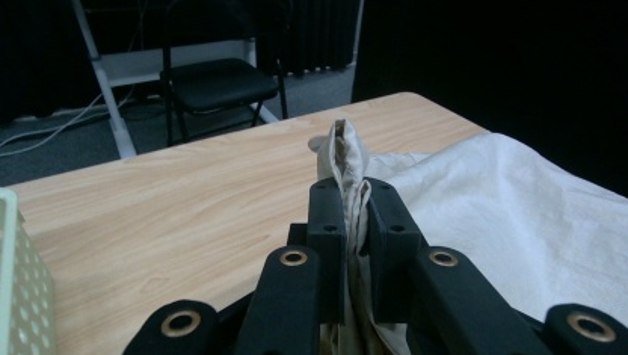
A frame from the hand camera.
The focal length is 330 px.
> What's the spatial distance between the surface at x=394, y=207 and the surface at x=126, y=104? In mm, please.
2112 mm
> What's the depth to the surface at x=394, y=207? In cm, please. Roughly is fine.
Approximately 8 cm.
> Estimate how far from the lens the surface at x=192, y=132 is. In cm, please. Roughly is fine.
I'd estimate 165 cm.
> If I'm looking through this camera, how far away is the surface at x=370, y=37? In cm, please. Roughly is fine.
136 cm.
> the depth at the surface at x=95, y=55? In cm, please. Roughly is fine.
About 142 cm.
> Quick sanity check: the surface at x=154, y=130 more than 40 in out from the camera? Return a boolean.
true
